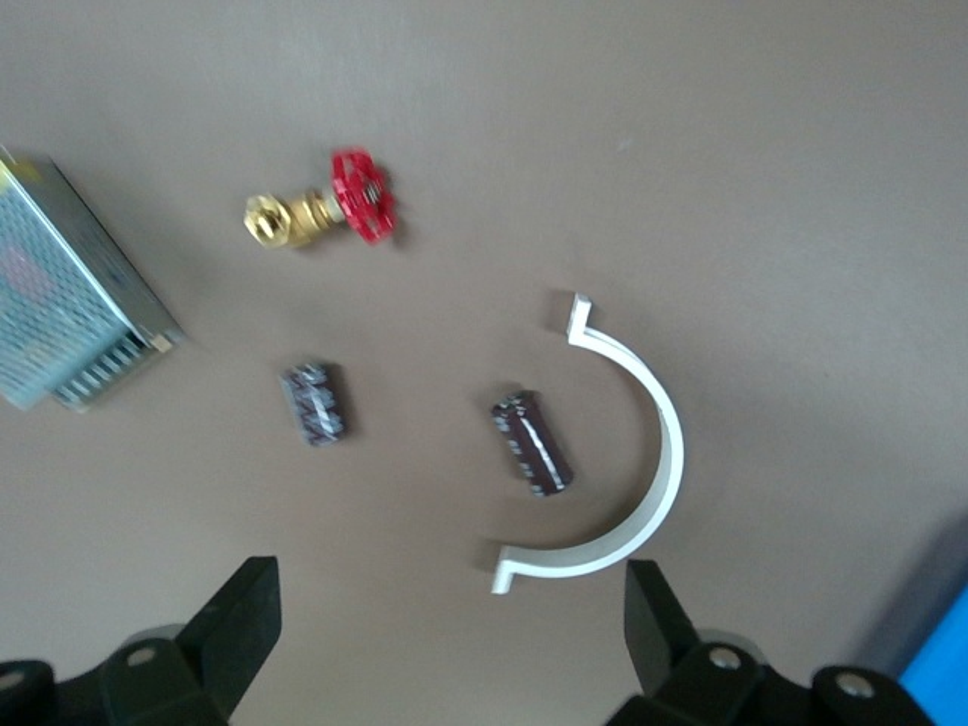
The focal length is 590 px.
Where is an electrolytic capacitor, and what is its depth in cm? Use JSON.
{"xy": [519, 419], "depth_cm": 35.3}
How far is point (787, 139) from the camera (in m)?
0.32
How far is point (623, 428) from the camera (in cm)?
37.4
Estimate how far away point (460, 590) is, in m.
0.41
